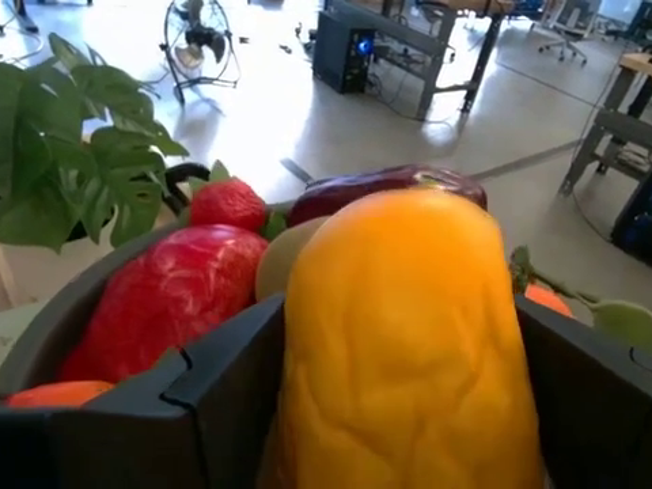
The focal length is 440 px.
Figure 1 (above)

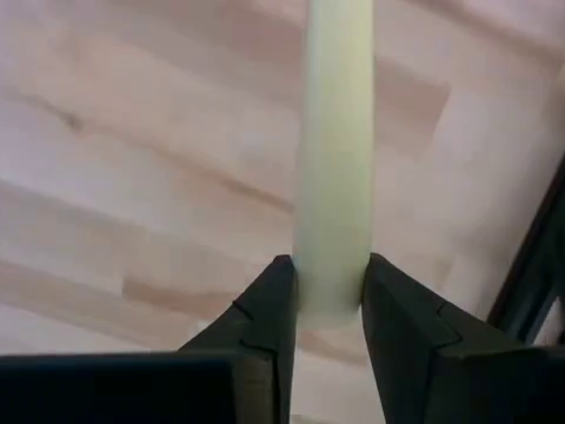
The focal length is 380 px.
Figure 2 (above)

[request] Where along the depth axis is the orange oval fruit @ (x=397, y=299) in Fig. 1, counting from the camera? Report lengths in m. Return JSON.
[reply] {"result_m": 0.078}
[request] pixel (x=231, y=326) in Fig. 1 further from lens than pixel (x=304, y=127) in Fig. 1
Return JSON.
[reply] {"result": false}
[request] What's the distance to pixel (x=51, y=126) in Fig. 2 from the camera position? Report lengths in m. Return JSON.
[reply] {"result_m": 0.207}
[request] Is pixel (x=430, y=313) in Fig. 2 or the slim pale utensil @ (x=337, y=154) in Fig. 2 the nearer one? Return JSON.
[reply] {"result": "pixel (x=430, y=313) in Fig. 2"}
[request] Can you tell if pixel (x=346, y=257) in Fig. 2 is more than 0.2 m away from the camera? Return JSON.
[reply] {"result": false}
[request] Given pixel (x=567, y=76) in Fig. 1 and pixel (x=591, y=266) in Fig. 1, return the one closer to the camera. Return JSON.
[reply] {"result": "pixel (x=591, y=266) in Fig. 1"}
